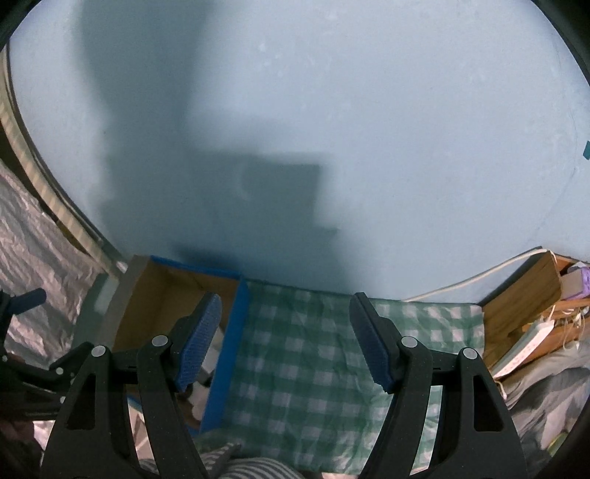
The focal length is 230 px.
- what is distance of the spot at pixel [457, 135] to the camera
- About 171 mm
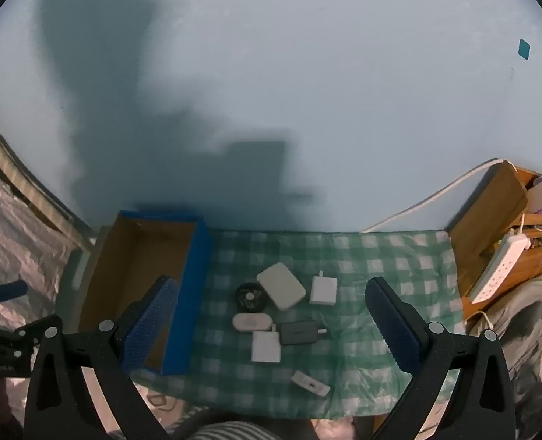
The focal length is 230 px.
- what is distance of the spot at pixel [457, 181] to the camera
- About 323 mm
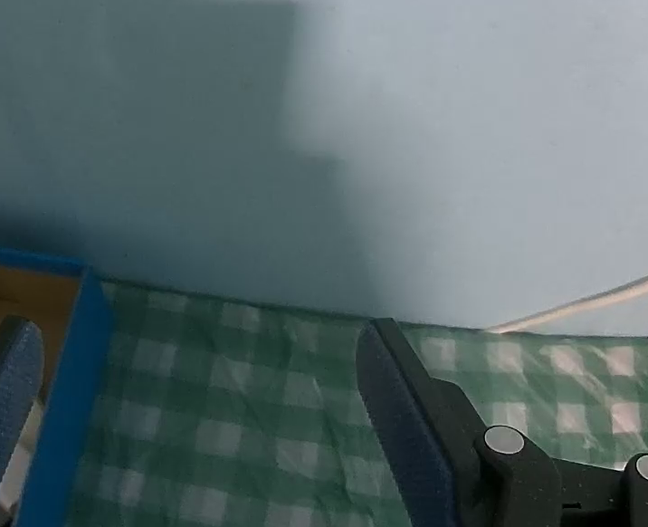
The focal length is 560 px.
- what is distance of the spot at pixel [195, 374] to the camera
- About 463 mm
